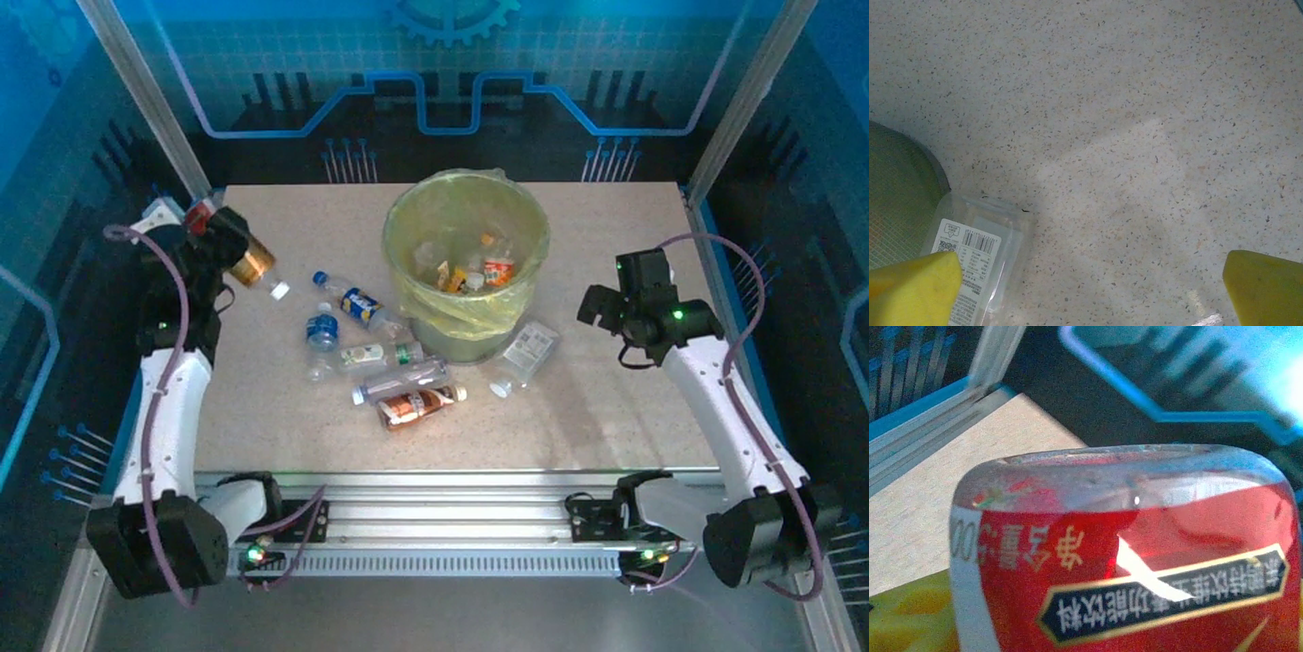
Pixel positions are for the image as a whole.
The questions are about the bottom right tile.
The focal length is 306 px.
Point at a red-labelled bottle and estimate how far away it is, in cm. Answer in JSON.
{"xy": [1123, 550], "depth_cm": 5.2}
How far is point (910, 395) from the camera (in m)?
0.424
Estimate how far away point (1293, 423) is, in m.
0.450
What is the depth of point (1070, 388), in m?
0.528
